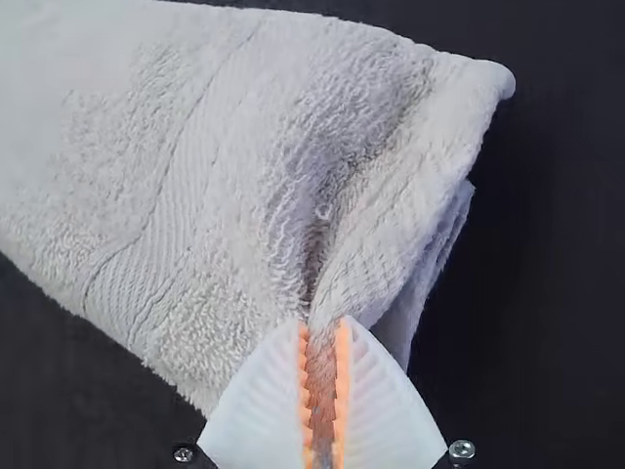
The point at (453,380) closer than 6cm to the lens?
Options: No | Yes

No

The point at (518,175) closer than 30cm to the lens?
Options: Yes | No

Yes

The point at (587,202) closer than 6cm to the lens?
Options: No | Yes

No

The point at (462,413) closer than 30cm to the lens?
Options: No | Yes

Yes

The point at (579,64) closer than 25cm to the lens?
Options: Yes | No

Yes

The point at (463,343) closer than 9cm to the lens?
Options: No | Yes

No

